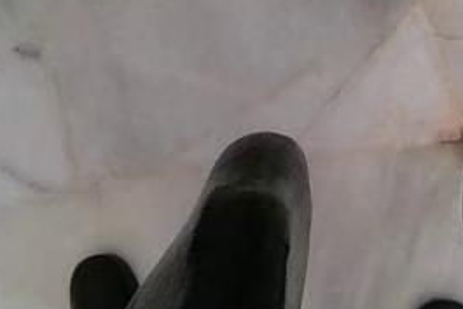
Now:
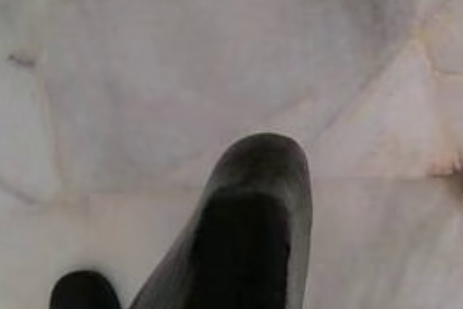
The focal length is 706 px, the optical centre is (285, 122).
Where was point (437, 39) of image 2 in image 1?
[439, 4]
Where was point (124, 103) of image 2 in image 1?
[130, 88]
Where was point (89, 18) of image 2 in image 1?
[91, 5]
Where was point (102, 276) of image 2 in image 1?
[120, 258]
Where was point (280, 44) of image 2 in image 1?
[282, 20]
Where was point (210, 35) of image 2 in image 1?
[212, 15]
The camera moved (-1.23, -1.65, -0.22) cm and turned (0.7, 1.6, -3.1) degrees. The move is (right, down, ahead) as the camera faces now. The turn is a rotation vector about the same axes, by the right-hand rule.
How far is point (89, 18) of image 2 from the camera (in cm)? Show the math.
Match in image 1: (91, 5)
Lens distortion: small
Without the rotation = (91, 5) rotated by (-0.7, -1.6, 3.1) degrees = (77, 2)
Disparity in y = 2 - 18 = -16 px
Pixels from centre = 2 - 122 = -120 px
Depth = (focal length * move down - pixels from centre * move ahead) / disparity = (706 * (-1.65) - (-120) * (-0.22)) / (-16) = (-1164.9 - 26.4) / (-16) = -1191.3 / (-16) = 74.5 cm
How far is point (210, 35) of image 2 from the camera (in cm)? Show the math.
Match in image 1: (212, 15)
Lens distortion: small
Without the rotation = (212, 15) rotated by (-0.7, -1.6, 3.1) degrees = (198, 19)
Disparity in y = 19 - 35 = -16 px
Pixels from centre = 19 - 122 = -103 px
Depth = (focal length * move down - pixels from centre * move ahead) / disparity = (706 * (-1.65) - (-103) * (-0.22)) / (-16) = (-1164.9 - 22.66) / (-16) = -1187.56 / (-16) = 74.2 cm
